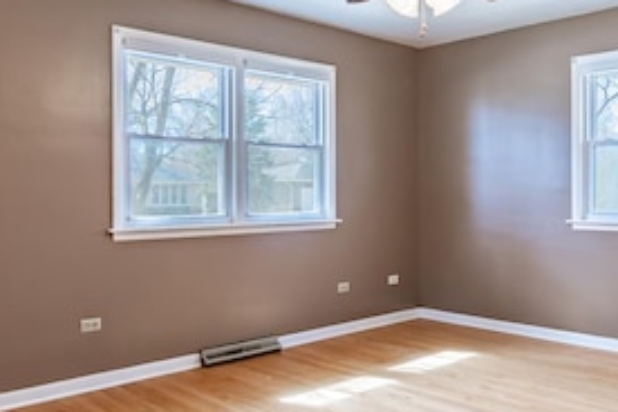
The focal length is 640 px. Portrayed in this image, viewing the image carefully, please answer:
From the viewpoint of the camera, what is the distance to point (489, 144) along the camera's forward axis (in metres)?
5.58

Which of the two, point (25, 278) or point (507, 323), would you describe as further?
point (507, 323)

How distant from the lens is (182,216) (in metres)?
4.60

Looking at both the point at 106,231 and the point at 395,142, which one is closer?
the point at 106,231

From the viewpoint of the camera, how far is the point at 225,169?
4800 mm

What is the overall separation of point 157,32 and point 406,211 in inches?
113

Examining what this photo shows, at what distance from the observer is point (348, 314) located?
5601 mm

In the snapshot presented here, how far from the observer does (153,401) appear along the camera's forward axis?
3.89 metres

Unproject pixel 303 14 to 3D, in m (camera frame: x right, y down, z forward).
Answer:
(-0.02, -1.54, 5.09)

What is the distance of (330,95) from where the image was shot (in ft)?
17.8

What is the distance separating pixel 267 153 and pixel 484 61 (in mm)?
2173

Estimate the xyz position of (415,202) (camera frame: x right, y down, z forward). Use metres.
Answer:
(1.07, -0.04, 6.20)

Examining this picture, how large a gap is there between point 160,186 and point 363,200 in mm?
1958

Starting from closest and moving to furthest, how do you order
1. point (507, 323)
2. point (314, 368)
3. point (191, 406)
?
point (191, 406) → point (314, 368) → point (507, 323)

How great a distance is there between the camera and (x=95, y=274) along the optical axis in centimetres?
417

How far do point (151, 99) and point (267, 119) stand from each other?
3.19 feet

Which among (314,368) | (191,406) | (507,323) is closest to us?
(191,406)

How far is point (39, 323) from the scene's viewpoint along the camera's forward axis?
3.96 metres

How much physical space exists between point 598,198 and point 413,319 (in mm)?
2114

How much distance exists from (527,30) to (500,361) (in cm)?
277

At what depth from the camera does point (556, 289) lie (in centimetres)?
512

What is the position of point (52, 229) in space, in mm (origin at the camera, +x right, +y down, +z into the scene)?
(-1518, 136, 4008)
